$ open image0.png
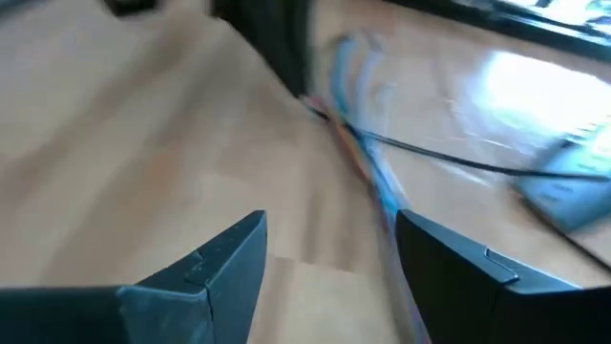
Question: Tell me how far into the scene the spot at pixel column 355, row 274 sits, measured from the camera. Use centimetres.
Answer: 15.2

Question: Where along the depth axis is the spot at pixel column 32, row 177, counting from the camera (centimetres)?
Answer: 15.0

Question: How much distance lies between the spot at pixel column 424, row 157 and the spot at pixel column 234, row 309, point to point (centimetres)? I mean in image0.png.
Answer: 18.5

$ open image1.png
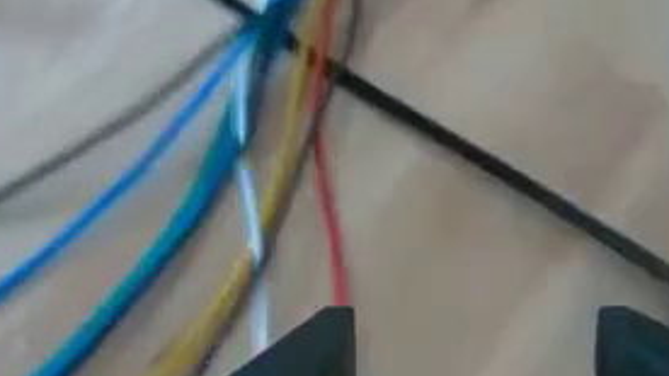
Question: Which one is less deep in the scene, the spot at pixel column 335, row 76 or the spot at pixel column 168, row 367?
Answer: spot at pixel column 168, row 367

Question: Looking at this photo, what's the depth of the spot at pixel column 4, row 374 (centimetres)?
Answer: 17.3

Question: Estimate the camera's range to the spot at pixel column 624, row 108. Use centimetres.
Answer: 20.5

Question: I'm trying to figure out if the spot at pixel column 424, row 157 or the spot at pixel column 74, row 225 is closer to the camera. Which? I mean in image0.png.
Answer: spot at pixel column 74, row 225

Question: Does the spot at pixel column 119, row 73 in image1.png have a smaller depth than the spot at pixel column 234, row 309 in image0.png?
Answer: No

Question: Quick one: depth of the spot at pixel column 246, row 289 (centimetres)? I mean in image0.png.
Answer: 7.9

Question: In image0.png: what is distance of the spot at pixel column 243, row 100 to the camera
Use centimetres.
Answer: 22.1

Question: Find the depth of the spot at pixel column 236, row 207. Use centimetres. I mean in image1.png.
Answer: 19.2

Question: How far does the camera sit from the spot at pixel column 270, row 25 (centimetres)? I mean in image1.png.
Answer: 22.2

